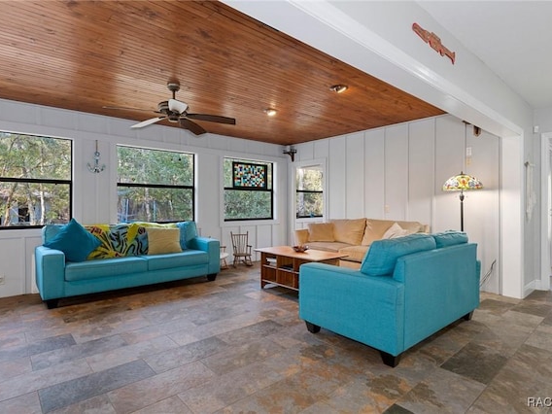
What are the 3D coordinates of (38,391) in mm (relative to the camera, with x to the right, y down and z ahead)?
(-1557, 1210, 2197)

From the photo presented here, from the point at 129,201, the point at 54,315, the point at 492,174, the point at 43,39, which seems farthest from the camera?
the point at 129,201

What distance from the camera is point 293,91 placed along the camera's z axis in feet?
12.6

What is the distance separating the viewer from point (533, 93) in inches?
153

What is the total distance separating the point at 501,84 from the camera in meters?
3.48

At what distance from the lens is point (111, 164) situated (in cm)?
516

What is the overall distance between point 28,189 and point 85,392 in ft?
11.8

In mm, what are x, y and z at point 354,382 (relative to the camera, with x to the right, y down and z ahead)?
(538, 1202, 2205)

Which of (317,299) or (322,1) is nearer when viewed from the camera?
(322,1)

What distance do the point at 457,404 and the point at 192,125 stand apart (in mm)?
3572

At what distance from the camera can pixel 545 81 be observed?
3.50 m

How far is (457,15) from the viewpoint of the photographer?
234cm

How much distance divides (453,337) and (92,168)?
515cm

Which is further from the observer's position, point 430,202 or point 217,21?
point 430,202

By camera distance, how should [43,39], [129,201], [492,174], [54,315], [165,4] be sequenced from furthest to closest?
[129,201], [492,174], [54,315], [43,39], [165,4]

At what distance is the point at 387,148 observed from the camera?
5529mm

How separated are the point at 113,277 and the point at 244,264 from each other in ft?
8.70

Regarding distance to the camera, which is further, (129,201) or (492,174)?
(129,201)

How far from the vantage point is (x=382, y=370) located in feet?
7.70

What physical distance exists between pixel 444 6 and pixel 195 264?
4.32 metres

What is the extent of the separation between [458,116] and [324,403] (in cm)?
280

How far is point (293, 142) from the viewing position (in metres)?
7.03

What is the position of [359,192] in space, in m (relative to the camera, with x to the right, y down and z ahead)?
(1.55, -0.26, 5.99)
